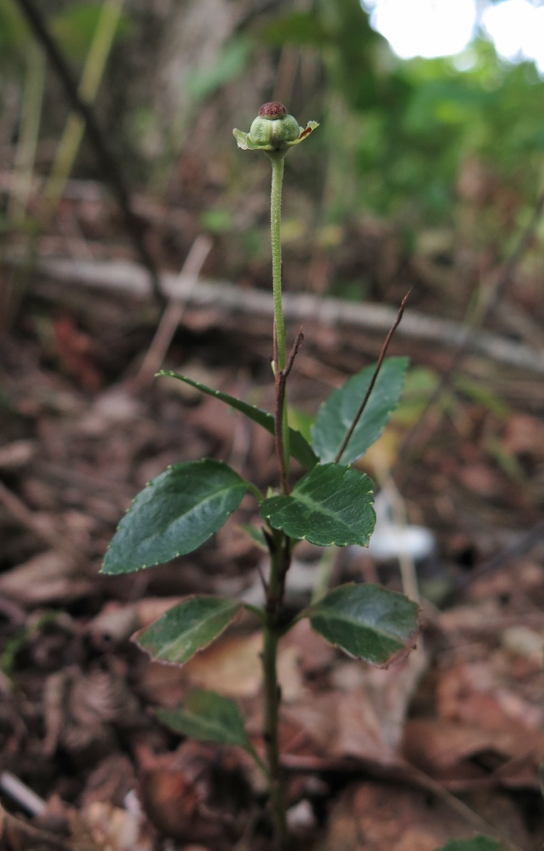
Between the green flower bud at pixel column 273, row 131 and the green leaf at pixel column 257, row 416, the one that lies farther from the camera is the green leaf.
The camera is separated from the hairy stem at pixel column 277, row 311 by 15.6 cm.
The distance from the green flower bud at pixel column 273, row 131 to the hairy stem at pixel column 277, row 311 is 3.5 cm.
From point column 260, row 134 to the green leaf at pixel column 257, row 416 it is 6.2 cm.
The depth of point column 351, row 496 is 15.5 cm.
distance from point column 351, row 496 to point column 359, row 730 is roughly 13.3 cm
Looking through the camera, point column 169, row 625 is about 18.1 cm away.
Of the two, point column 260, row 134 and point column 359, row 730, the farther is point column 359, row 730.
